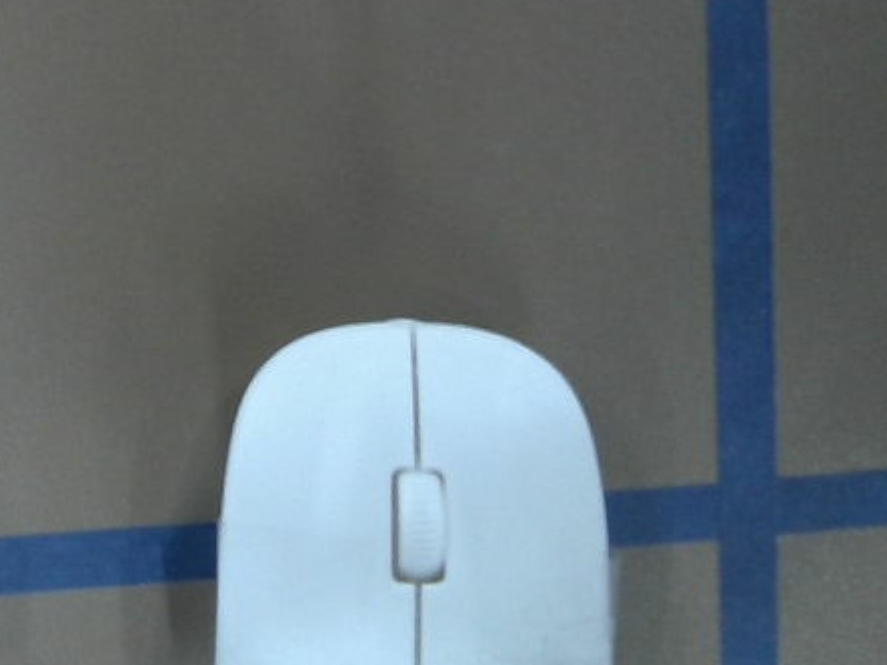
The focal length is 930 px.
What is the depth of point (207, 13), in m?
0.153
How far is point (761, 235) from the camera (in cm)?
15.8
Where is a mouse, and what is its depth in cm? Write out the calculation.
Position in the image: (413, 507)
Edges: (223, 498), (603, 498)
Size in pixels = 603 − 223 = 380 px
Real size ≈ 5.4 cm
Depth = focal length × real size / size in pixels = 930 × 5.4 / 380 = 13.2 cm
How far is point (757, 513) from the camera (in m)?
0.162
